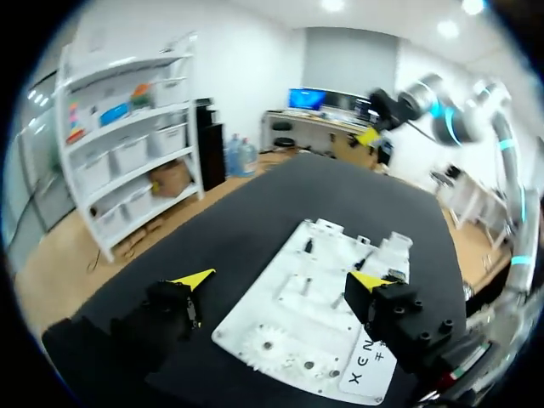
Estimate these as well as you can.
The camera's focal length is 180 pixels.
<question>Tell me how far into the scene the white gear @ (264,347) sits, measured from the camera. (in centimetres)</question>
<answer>14.9</answer>
